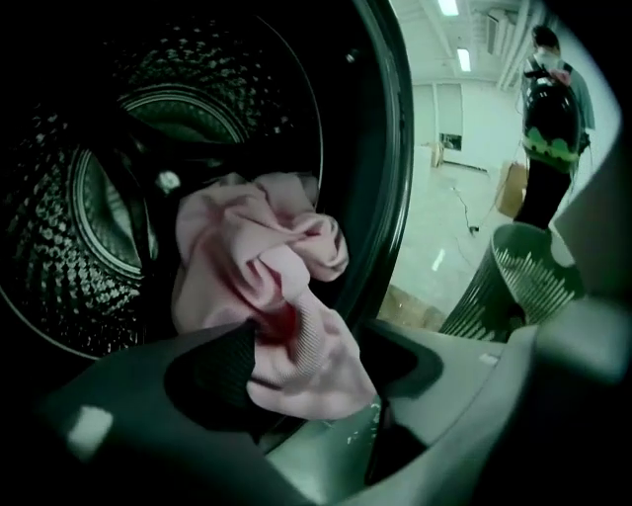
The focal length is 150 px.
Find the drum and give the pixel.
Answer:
(59, 248)

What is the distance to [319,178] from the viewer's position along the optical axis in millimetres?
182

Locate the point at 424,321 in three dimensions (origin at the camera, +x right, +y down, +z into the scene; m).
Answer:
(0.324, 0.205, 0.348)

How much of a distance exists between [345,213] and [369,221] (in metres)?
0.031

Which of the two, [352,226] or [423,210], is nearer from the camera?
[352,226]

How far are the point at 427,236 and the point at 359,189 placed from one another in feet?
4.199

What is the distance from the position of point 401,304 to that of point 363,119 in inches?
18.70

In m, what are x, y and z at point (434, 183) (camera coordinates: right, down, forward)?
(2.051, -1.142, 1.971)

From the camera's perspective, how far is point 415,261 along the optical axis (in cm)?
89.2

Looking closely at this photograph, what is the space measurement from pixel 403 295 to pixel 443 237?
102.5cm

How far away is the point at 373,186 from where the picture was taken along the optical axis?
14.0 cm

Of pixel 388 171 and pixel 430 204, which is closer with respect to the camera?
pixel 388 171

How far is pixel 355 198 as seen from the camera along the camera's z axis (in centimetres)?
15.6

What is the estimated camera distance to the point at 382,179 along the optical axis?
132 millimetres

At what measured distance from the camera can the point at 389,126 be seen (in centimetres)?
10.8

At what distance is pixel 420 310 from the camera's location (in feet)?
1.231

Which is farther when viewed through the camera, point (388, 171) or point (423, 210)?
point (423, 210)

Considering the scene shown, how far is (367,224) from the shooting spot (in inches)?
5.98
